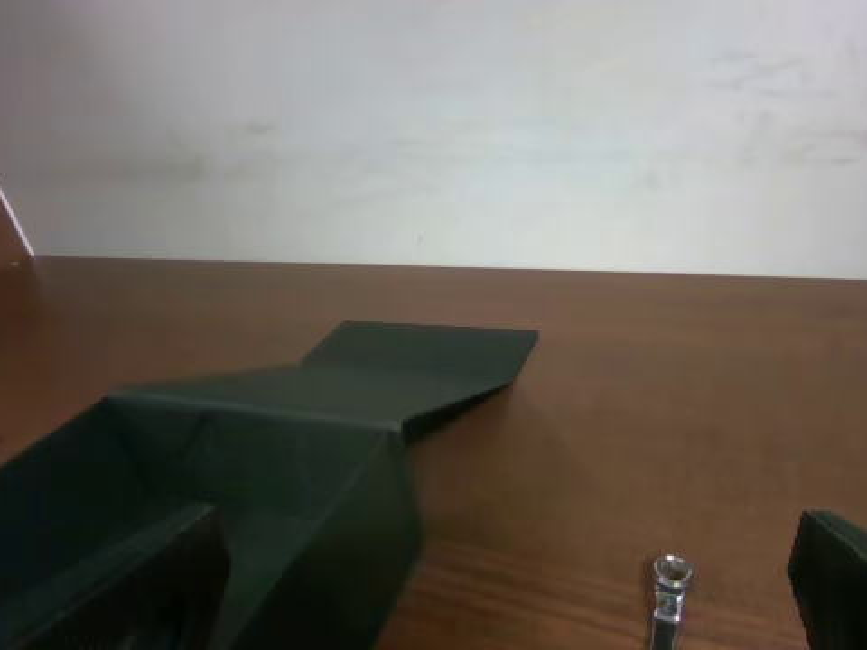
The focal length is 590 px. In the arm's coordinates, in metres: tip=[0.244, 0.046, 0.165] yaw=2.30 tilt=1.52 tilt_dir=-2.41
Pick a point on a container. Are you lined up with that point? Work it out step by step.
Container: at (261, 450)
Going straight down, the gripper lands: below the picture
Offset right in the picture ≈ -0.152 m
Offset up in the picture ≈ 0.188 m
Picture right, in the arm's axes = (cos(yaw), sin(yaw)) = (cos(2.30), sin(2.30)) = (-0.666, 0.746)
Picture up, in the arm's axes = (-sin(yaw), cos(yaw)) = (-0.746, -0.666)
Move = offset right × picture right + offset up × picture up = -0.152 × (-0.666, 0.746) + 0.188 × (-0.746, -0.666) = (-0.039, -0.239) m
New position = tip + move = (0.244, 0.046) + (-0.039, -0.239) = (0.205, -0.193) m
Distance to move = √((-0.039)² + (-0.239)²) = 0.242 m
Lined up (within 0.02 m)? 0.242 ≥ 0.02, so no
